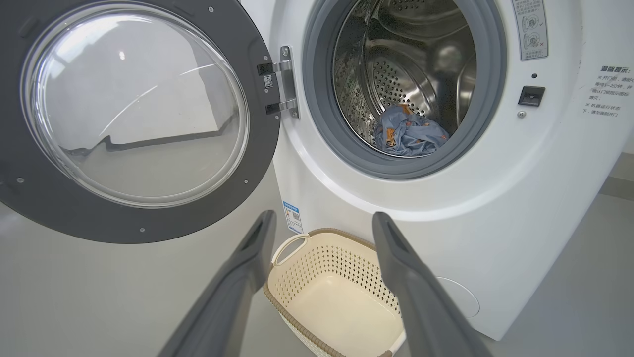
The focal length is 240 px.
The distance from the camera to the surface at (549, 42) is 9 inches.
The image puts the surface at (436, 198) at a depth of 16 inches.
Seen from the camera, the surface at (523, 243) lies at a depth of 13 inches.
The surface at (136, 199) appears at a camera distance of 15 inches.
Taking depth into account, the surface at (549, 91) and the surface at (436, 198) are 8 inches apart.
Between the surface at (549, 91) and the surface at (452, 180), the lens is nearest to the surface at (549, 91).
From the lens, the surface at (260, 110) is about 18 inches away.
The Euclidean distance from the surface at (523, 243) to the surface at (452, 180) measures 5 inches.
